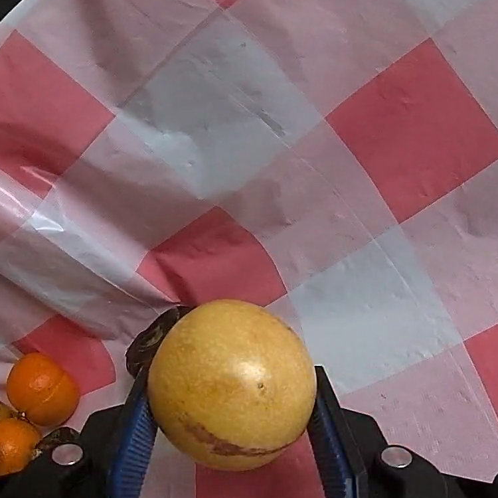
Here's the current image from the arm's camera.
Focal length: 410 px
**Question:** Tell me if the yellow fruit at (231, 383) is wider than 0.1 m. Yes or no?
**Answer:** No

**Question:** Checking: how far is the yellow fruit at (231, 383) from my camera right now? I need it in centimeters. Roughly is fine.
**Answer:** Depth: 9 cm.

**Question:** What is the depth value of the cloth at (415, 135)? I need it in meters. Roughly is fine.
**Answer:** I'd estimate 0.14 m.

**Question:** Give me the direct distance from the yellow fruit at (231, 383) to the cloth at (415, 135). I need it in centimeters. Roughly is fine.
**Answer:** About 12 cm apart.

